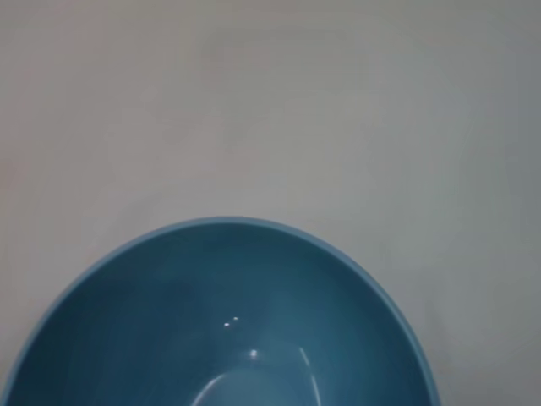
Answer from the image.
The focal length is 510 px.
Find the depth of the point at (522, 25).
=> Around 30.7cm.
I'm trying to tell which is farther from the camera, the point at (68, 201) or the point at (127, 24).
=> The point at (127, 24).
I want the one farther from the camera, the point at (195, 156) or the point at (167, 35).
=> The point at (167, 35).
